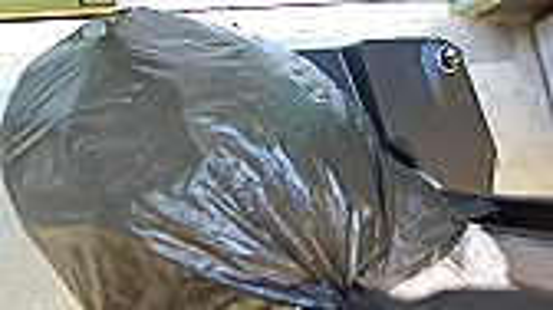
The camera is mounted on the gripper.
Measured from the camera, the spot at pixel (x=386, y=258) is 13.4 cm away.
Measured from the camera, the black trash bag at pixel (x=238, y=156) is 13.8 cm away.
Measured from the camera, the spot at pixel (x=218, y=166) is 13.7 cm away.
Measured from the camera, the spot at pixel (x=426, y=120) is 54.4 cm away.
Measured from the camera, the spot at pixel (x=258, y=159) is 13.7 cm away.
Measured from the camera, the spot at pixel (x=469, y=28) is 104.9 cm away.
